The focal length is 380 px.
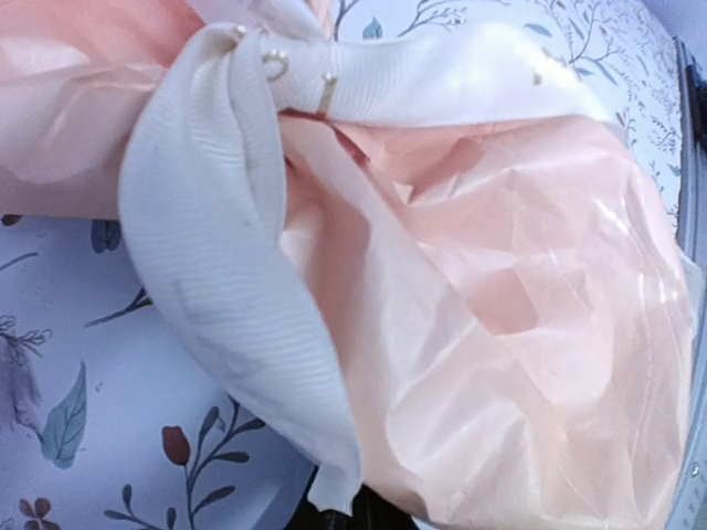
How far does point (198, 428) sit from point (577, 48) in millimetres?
294

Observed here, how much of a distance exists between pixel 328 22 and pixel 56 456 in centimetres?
17.8

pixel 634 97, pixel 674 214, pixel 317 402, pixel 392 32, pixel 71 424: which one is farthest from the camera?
pixel 634 97

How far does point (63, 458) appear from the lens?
7.3cm

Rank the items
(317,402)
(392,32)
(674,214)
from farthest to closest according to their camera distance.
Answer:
1. (674,214)
2. (392,32)
3. (317,402)

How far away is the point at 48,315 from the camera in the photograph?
0.081 m

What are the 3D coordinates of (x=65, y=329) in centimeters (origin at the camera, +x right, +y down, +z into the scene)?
(-7.8, 1.9, 8.2)

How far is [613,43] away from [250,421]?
364mm

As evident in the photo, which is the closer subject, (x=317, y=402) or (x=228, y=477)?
(x=317, y=402)

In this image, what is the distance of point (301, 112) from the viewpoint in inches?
3.06

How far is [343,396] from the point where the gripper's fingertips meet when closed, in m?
0.048

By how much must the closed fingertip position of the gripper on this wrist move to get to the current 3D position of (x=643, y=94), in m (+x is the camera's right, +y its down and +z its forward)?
(0.237, -0.186, 0.126)

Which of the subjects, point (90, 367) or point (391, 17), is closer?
point (90, 367)

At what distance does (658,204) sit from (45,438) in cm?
29.0

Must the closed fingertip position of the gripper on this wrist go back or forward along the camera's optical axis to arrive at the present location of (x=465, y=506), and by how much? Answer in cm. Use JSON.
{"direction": "back", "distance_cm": 3.5}

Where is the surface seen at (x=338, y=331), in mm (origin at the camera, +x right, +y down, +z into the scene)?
(-2, 12, 60)

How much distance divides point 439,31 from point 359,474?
17.8cm

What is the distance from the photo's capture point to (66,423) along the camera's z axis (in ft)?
0.249

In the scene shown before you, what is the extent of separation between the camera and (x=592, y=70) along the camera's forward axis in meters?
0.196

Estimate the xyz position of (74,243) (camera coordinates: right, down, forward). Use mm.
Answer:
(-79, -5, 88)

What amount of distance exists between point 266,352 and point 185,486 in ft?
0.205

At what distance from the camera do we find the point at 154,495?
0.258ft

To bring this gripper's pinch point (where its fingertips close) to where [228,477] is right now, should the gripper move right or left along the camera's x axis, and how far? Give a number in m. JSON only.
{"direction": "left", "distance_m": 0.033}

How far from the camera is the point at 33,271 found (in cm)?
8.2

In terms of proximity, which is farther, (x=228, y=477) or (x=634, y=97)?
(x=634, y=97)

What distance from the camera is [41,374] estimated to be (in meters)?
0.077

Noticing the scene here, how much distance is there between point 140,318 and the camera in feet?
0.294
